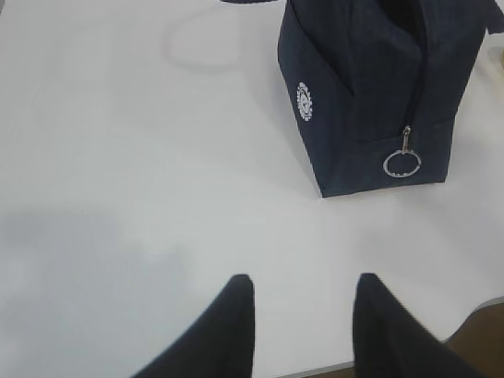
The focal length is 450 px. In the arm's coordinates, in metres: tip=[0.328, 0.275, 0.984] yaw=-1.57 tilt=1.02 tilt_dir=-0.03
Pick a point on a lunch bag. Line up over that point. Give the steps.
Lunch bag: pixel (369, 82)
Going straight down, the gripper lands: below the image
Gap right in the image ≈ 0.053 m
Gap up in the image ≈ 0.203 m
Image right, in the arm's axes = (cos(yaw), sin(yaw)) = (cos(-1.57), sin(-1.57)) = (0.001, -1.000)
Image up, in the arm's axes = (-sin(yaw), cos(yaw)) = (1.000, 0.001)
Move = gap right * image right + gap up * image up = 0.053 * (0.001, -1.000) + 0.203 * (1.000, 0.001) = (0.203, -0.053) m
Target = tip + move = (0.328, 0.275) + (0.203, -0.053) = (0.531, 0.222) m
Length of the move = sqrt(0.203^2 + (-0.053)^2) = 0.210 m
Lined up already (within 0.02 m)? 0.210 >= 0.02, so no
